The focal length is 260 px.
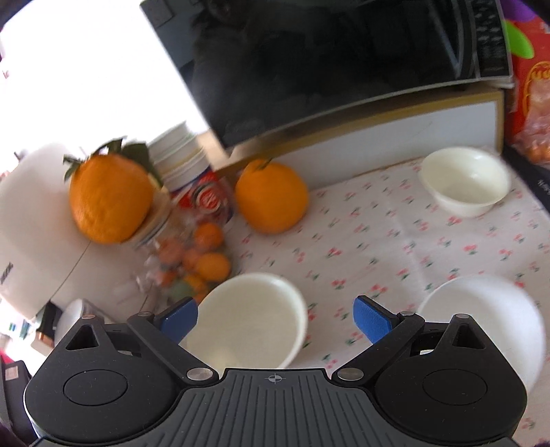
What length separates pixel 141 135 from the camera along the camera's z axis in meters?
0.476

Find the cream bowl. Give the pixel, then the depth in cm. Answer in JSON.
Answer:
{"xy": [250, 319], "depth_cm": 27.5}

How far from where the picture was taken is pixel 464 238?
0.232 metres

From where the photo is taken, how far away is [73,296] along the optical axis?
24.5 cm

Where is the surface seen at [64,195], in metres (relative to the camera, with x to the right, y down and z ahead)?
(-0.276, -0.055, 0.247)

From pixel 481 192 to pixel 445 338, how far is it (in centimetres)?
30.2

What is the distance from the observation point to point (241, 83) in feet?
0.871

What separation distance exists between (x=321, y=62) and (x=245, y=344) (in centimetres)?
33.1

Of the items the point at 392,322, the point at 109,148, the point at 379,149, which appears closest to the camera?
the point at 392,322

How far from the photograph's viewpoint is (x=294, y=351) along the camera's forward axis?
19.6cm

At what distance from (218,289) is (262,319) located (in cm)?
5.9

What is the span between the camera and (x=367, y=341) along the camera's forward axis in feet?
0.698

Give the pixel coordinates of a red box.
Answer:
(530,100)

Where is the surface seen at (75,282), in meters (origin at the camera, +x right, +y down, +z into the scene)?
(-0.251, 0.056, 0.246)

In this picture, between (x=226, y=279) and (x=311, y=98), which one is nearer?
(x=311, y=98)

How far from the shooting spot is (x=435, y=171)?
0.280m

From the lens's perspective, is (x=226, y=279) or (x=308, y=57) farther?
(x=226, y=279)

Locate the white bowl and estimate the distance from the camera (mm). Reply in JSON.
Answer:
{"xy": [481, 309], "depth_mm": 176}

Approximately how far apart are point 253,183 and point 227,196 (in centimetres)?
9.6

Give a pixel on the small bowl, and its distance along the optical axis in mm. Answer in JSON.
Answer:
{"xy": [465, 179], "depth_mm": 273}

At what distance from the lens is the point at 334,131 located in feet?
1.154
